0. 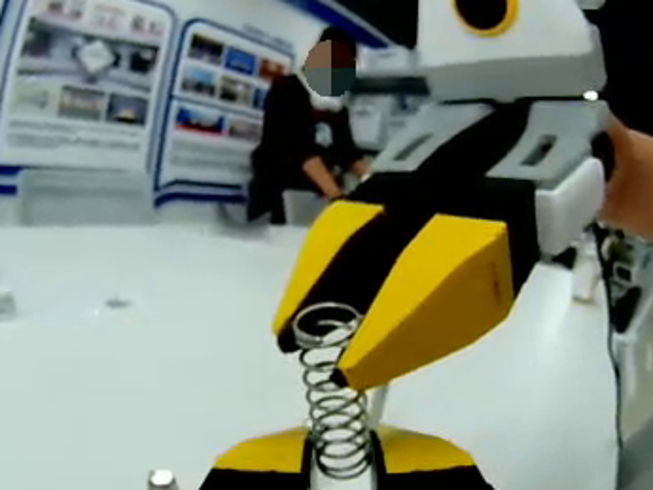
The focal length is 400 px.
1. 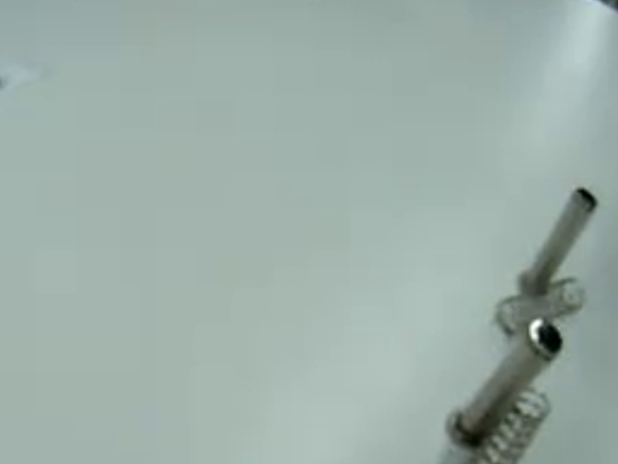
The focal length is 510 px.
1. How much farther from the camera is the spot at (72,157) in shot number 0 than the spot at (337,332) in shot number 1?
1600 mm
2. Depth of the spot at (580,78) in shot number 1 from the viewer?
513 mm
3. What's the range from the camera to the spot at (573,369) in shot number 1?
199 mm
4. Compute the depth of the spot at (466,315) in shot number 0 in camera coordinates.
84 mm
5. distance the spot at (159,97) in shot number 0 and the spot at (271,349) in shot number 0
2117 mm
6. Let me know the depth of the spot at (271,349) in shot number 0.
453 mm
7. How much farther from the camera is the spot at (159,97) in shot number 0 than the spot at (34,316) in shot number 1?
1920 mm
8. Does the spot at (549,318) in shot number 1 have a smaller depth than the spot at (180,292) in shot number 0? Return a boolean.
true
